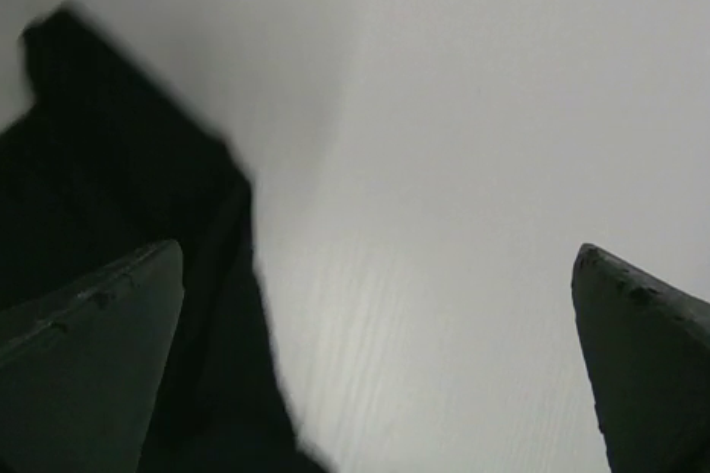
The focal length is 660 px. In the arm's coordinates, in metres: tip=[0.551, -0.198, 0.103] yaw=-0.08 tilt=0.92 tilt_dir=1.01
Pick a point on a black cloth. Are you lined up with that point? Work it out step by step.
Black cloth: pixel (101, 177)
Where the gripper would land if lowered vertically: (247, 214)
Gap right in the image ≈ -0.046 m
Gap up in the image ≈ 0.014 m
Image right, in the arm's axes = (cos(yaw), sin(yaw)) = (cos(-0.08), sin(-0.08)) = (0.997, -0.080)
Image up, in the arm's axes = (-sin(yaw), cos(yaw)) = (0.080, 0.997)
Move = gap right · image right + gap up · image up = -0.046 · (0.997, -0.080) + 0.014 · (0.080, 0.997) = (-0.045, 0.018) m
New position = tip + move = (0.551, -0.198) + (-0.045, 0.018) = (0.506, -0.180) m
Distance to move = √((-0.045)² + 0.018²) = 0.048 m
Lined up (within 0.02 m)? 0.048 ≥ 0.02, so no
